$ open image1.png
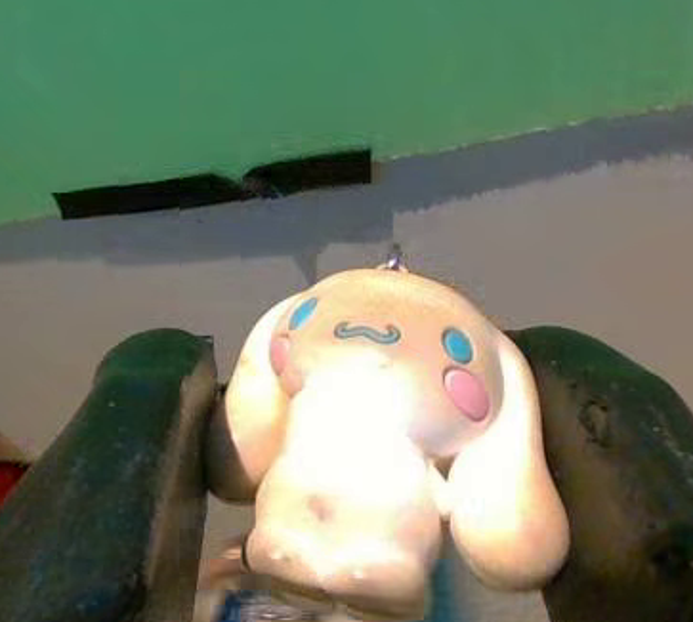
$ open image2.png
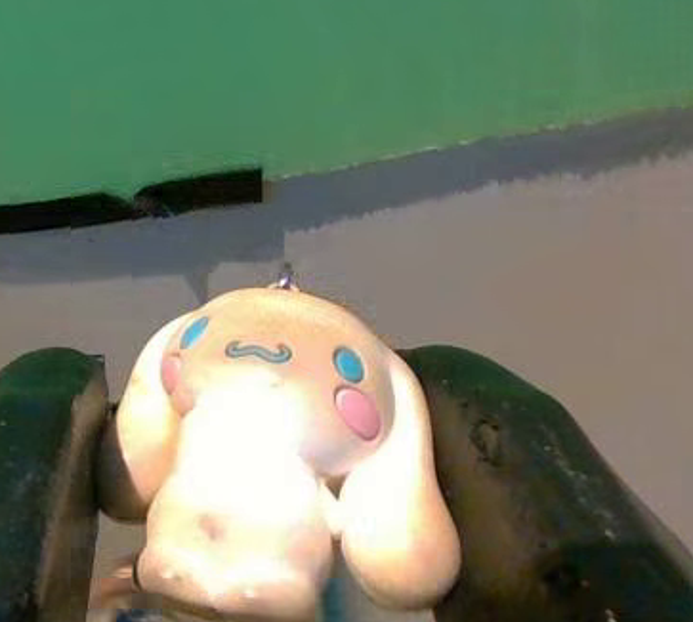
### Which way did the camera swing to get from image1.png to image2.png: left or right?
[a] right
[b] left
a

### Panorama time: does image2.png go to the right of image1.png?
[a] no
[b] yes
b

